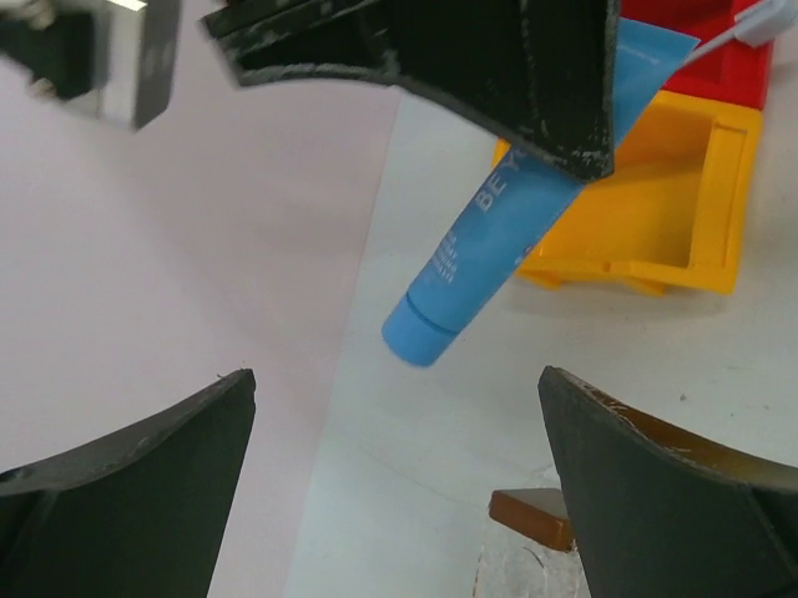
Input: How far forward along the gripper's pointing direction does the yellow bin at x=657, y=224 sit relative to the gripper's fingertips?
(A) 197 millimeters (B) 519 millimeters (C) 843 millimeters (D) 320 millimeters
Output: A
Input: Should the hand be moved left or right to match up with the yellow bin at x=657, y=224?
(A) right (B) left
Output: A
